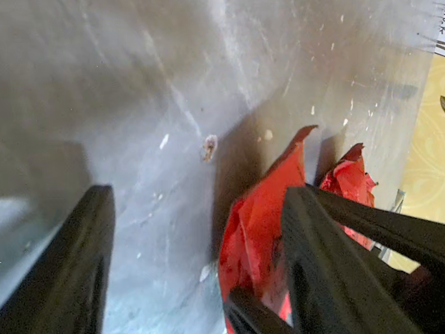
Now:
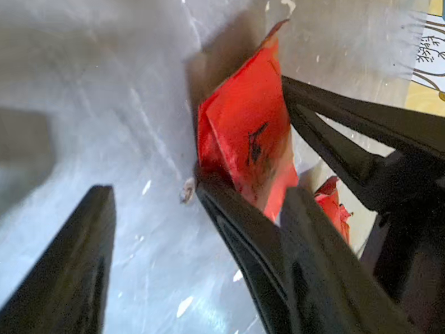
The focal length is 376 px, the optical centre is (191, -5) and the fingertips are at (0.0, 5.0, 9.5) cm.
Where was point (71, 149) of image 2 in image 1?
[78, 92]
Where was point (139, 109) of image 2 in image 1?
[154, 53]
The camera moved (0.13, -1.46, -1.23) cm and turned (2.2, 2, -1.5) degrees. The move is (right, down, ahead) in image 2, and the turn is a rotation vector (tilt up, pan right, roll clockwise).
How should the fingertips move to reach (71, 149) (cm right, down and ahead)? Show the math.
Match in image 1: (78, 92)
Lens distortion: small, but non-square pixels can throw off triangulation
Depth by eye ≈ 10.4 cm
Right of the camera ≈ -3.3 cm
Down from the camera ≈ 4.0 cm
Offset = (right, down, depth) - fingertips = (-3.3, 4.0, 10.4) - (0.0, 5.0, 9.5) = (-3.3, -1.0, 0.9) cm
Between the fingers? maybe
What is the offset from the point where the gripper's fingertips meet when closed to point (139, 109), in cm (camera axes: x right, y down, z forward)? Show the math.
Match in image 1: (154, 53)
Lens distortion: small, but non-square pixels can throw off triangulation
Depth by eye ≈ 12.3 cm
Right of the camera ≈ -1.7 cm
Down from the camera ≈ 3.5 cm
Offset = (right, down, depth) - fingertips = (-1.7, 3.5, 12.3) - (0.0, 5.0, 9.5) = (-1.7, -1.5, 2.8) cm
Between the fingers? no
